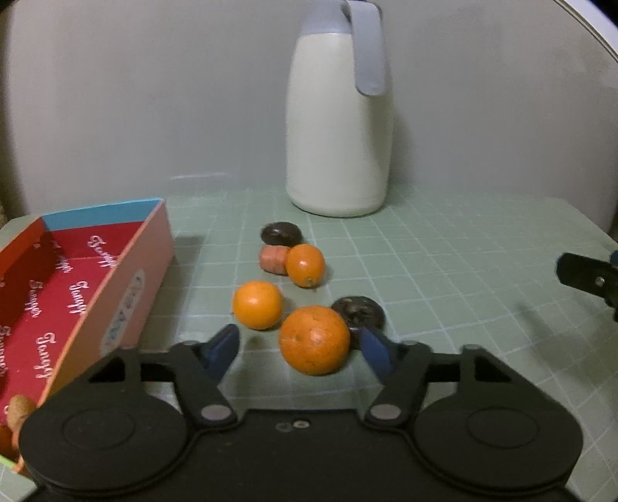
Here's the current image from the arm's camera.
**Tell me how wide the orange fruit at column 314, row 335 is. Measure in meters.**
Roughly 0.038 metres.

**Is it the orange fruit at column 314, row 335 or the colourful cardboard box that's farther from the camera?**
It would be the colourful cardboard box.

